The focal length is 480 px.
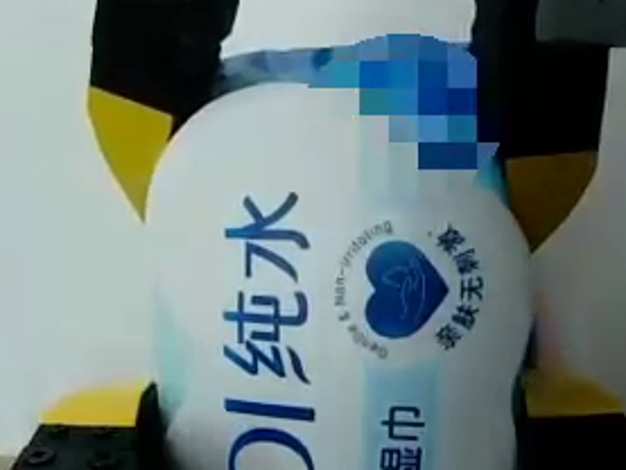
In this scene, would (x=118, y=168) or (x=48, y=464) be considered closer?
(x=48, y=464)

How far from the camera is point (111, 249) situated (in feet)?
0.743

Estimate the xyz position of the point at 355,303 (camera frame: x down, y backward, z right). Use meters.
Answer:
(0.012, -0.083, 0.007)

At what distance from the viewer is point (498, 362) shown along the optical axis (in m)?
0.081

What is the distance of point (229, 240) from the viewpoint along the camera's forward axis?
0.089m

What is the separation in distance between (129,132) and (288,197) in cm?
3.7

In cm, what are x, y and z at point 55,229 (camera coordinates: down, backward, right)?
(0.0, -23.8, -14.2)

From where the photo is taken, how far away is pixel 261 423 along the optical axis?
0.085 m

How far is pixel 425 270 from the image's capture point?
0.267ft

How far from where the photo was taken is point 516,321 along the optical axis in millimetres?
83

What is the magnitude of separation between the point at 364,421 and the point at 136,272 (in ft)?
0.554

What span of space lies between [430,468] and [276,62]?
3.43 inches

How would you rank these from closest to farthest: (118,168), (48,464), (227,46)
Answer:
1. (48,464)
2. (118,168)
3. (227,46)

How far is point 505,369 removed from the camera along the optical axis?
3.19 inches

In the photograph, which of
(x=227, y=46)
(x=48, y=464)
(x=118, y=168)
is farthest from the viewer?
(x=227, y=46)

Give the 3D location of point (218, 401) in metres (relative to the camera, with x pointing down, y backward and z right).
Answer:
(0.033, -0.088, -0.018)

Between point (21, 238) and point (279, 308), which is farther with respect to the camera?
point (21, 238)

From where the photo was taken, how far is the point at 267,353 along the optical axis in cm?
8.6

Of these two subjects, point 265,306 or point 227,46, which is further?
point 227,46

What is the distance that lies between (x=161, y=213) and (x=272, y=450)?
52 millimetres

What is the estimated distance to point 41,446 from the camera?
0.073m

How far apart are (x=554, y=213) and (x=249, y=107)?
6.7 cm

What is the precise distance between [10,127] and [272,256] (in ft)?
0.886
